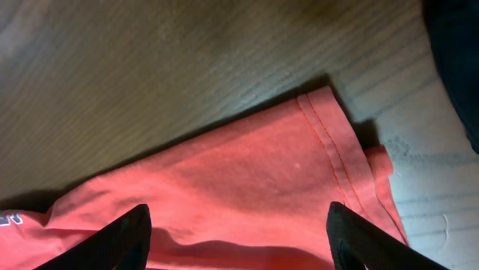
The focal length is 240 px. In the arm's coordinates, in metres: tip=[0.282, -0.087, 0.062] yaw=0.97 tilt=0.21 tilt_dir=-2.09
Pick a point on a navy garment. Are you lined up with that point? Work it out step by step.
Navy garment: pixel (451, 15)
Spot straight below the gripper: (260, 142)
Gap right in the image ~ 0.081 m
Gap up in the image ~ 0.073 m
Image right, in the arm's axes = (cos(yaw), sin(yaw)) = (cos(0.97), sin(0.97)) = (0.565, 0.825)
Image up, in the arm's axes = (-sin(yaw), cos(yaw)) = (-0.825, 0.565)
Move = gap right * image right + gap up * image up = 0.081 * (0.565, 0.825) + 0.073 * (-0.825, 0.565) = (-0.014, 0.108) m
New position = tip + move = (0.282, -0.087) + (-0.014, 0.108) = (0.268, 0.021) m
Length of the move = sqrt((-0.014)**2 + 0.108**2) = 0.109 m
Lined up (within 0.02 m)? 0.109 >= 0.02, so no
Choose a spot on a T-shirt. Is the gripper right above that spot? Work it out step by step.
T-shirt: pixel (238, 190)
Spot straight below the gripper: (260, 142)
Gap right in the image ~ -0.014 m
Gap up in the image ~ -0.038 m
Image right, in the arm's axes = (cos(yaw), sin(yaw)) = (cos(0.97), sin(0.97)) = (0.565, 0.825)
Image up, in the arm's axes = (-sin(yaw), cos(yaw)) = (-0.825, 0.565)
Move = gap right * image right + gap up * image up = -0.014 * (0.565, 0.825) + (-0.038) * (-0.825, 0.565) = (0.023, -0.033) m
New position = tip + move = (0.282, -0.087) + (0.023, -0.033) = (0.305, -0.120) m
Length of the move = sqrt(0.023**2 + (-0.033)**2) = 0.040 m
Lined up (within 0.02 m)? 0.040 >= 0.02, so no
